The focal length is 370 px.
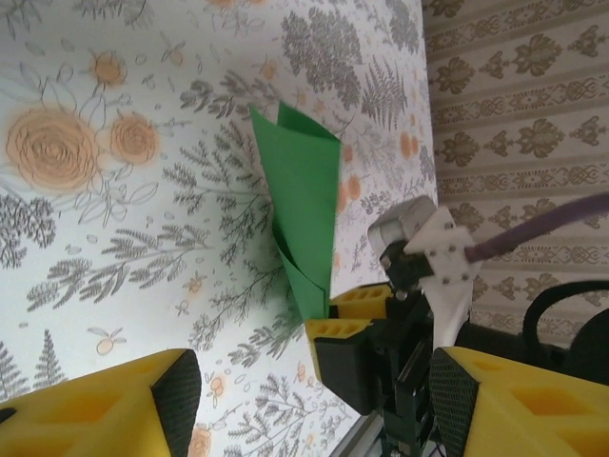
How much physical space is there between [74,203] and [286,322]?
0.633ft

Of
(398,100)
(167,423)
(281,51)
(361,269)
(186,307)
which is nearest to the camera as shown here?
(167,423)

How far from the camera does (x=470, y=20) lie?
0.673 m

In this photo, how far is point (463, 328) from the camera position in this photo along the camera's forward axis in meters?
0.206

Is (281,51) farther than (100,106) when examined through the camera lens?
Yes

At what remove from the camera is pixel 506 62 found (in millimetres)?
651

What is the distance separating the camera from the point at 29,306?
6.70 inches

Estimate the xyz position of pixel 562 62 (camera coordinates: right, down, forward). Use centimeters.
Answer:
(42.0, -27.5, 60.5)

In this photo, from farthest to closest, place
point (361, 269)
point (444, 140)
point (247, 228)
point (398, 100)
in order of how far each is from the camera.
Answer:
point (444, 140), point (398, 100), point (361, 269), point (247, 228)

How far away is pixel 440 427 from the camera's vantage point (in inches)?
3.43

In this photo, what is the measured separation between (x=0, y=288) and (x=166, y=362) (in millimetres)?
133

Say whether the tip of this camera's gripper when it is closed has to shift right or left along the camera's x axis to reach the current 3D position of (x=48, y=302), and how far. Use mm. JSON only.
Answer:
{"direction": "left", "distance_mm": 127}

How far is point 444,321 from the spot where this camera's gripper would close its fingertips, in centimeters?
12.8

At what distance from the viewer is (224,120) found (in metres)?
0.268

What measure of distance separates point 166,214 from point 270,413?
0.185 metres

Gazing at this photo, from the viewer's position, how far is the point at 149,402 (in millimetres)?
67

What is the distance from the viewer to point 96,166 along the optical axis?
7.72 inches

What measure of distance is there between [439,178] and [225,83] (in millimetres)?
588

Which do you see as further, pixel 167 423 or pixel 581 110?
pixel 581 110

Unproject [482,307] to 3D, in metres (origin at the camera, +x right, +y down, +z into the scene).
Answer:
(0.355, 0.158, 0.748)

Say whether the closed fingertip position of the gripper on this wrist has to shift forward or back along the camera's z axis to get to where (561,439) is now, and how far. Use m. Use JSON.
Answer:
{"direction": "back", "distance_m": 0.039}

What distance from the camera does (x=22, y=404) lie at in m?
0.064

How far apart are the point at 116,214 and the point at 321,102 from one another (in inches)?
9.39

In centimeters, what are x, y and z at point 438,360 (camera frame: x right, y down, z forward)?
(3.1, 3.1, 8.7)

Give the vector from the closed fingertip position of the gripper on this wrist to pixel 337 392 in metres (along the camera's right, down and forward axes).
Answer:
(0.017, 0.069, 0.139)

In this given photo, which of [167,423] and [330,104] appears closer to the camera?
[167,423]

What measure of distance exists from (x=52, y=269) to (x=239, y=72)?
187 mm
